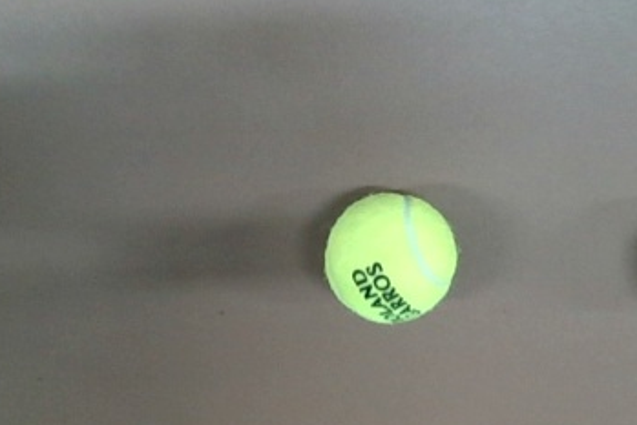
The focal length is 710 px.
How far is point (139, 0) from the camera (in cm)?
35.6
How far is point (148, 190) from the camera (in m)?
0.395
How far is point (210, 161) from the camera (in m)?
0.388
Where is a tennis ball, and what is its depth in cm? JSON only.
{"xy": [389, 258], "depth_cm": 34.3}
